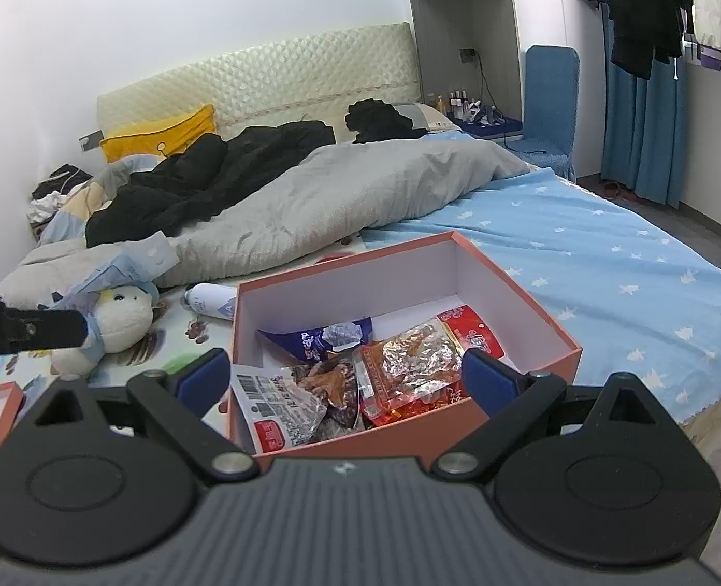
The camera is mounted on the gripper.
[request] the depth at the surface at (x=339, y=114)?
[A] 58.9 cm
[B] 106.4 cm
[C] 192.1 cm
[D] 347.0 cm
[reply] C
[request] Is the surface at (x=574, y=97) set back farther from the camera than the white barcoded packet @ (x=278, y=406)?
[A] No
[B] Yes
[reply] B
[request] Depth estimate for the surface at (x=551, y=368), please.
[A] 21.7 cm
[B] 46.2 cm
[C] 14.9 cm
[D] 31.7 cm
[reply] D
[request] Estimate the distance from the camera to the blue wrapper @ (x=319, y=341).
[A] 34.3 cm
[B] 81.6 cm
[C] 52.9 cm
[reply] C
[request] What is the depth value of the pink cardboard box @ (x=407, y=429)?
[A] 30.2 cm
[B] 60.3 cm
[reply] A
